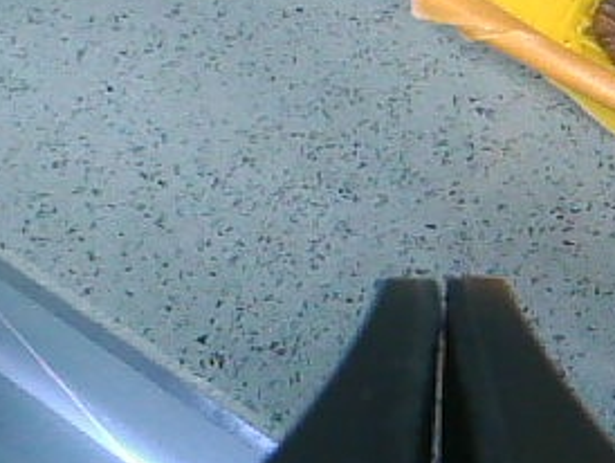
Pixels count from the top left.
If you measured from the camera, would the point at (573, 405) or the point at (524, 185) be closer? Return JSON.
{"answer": "point at (573, 405)"}
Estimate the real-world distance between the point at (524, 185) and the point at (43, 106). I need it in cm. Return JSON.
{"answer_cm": 15.5}
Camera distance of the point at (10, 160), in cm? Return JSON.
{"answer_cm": 35.8}
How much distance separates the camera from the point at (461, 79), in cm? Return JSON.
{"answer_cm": 35.3}
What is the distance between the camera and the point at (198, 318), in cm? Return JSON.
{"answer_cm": 32.9}
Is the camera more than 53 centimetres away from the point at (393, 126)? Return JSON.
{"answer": false}
